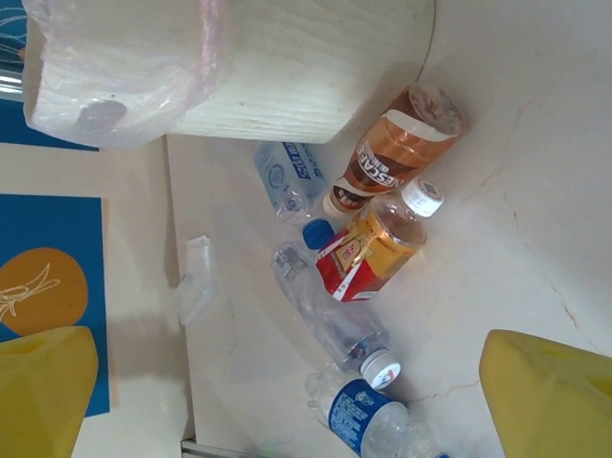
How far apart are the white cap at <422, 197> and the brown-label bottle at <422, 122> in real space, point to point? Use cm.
5.8 cm
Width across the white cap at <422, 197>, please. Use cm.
2.9 cm
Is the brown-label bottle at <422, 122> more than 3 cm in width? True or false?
True
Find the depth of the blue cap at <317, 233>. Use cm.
44.1 cm
